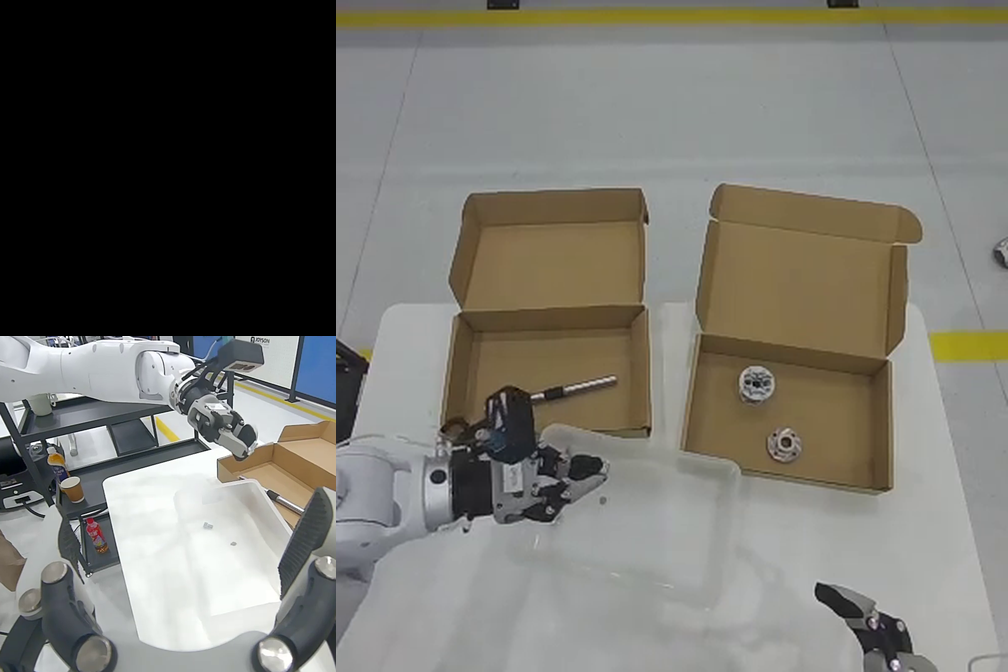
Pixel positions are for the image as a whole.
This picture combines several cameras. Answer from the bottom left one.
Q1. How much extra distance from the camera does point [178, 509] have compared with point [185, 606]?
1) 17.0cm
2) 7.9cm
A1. 1

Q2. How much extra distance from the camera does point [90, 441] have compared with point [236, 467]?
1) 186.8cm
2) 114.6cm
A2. 1

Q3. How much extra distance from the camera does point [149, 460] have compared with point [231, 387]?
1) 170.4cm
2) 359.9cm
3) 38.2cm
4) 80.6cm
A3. 3

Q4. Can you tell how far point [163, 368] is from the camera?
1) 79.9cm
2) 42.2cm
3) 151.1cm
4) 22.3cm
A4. 2

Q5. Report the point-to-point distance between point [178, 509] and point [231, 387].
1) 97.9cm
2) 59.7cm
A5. 2

